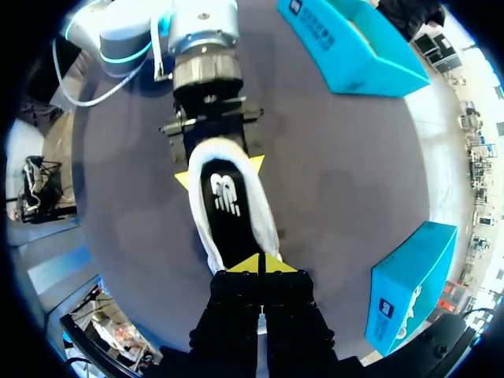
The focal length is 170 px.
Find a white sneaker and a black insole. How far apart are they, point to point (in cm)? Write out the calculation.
White sneaker: at (230, 206), depth ≈ 21.5 cm
Black insole: at (233, 238), depth ≈ 22.1 cm
Gap in the image plane ≈ 4.4 cm
Depth gap = 22.1 - 21.5 = 0.6 cm
Distance = sqrt(gap in the image plane^2 + depth gap^2) = sqrt(4.4^2 + 0.6^2) = 4.4 cm
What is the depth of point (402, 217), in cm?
31.9
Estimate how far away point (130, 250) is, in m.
0.229
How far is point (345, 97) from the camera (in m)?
0.282
